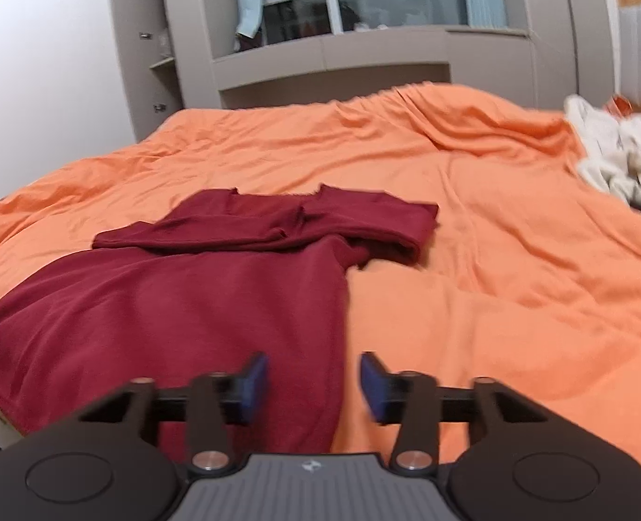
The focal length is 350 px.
Operator: In this picture, how far from the camera is the surface at (416, 178) (mm)?
Robot: 596 millimeters
Operator: Please tell me the depth of the surface at (436, 226) as seen from the camera. Give it in mm.
Robot: 445 millimeters
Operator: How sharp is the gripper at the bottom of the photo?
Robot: Slightly blurry
Operator: Checking: how far is the orange duvet seen at (519, 256) from my camera right now (mm)?
Robot: 361 millimeters
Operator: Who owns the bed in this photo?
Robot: The photo can't tell us who owns the bed.
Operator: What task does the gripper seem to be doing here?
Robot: Folding a garment
